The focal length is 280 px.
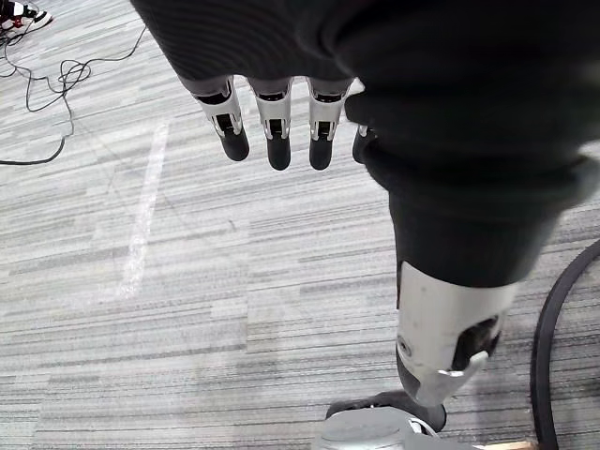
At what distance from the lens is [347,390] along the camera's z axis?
49.2 cm

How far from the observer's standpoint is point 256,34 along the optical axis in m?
0.070

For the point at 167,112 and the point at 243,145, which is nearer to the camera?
the point at 243,145

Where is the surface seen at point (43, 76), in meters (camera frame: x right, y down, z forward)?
(-1.251, -0.747, 1.324)

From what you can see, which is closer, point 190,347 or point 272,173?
point 190,347

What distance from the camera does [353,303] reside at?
548 mm

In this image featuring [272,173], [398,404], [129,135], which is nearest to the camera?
[398,404]

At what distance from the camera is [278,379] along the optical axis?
524 mm

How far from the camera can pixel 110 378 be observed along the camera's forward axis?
59.8 cm

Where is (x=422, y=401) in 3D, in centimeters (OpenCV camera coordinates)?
(5.0, 7.3, 12.3)

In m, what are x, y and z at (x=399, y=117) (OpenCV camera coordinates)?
(0.020, -0.025, 0.062)

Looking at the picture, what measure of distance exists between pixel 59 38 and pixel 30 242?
130.6 centimetres

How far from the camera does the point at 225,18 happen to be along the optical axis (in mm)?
68

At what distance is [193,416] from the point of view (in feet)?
1.740

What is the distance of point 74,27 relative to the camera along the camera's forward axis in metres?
1.479

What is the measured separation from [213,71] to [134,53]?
4.972 ft

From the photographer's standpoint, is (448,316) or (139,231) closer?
(448,316)

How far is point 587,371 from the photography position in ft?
1.421

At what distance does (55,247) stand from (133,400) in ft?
1.766

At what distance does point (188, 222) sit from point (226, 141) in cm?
63.5

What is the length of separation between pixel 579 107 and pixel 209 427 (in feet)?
2.101

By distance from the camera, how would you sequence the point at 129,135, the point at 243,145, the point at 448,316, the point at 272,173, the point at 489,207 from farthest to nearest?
the point at 129,135, the point at 272,173, the point at 243,145, the point at 448,316, the point at 489,207

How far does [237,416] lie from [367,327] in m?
0.284
